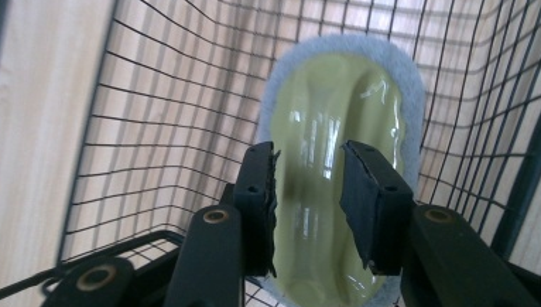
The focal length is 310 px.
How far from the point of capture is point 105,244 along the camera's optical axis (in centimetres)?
23.1

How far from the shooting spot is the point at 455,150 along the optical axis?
0.146 metres

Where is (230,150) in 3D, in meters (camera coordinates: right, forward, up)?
(-0.024, 0.188, 0.002)

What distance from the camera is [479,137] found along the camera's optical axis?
0.468 feet

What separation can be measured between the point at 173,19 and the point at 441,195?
194 millimetres

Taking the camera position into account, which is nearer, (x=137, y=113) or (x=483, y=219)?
(x=483, y=219)

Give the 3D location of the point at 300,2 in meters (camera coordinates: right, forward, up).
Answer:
(0.017, 0.173, 0.086)

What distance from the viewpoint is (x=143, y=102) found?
0.705ft

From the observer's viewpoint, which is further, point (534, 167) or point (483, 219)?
point (483, 219)

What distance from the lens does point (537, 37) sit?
0.439ft

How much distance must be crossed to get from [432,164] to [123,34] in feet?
0.725

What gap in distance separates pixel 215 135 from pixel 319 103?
9.5 centimetres

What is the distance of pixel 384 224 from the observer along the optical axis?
0.234 ft

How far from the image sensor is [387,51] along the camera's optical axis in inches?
4.95

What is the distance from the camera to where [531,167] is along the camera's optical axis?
65mm

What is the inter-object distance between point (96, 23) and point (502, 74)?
26.5 cm

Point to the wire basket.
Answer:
[156,108]

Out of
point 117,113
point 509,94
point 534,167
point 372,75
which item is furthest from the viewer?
point 117,113
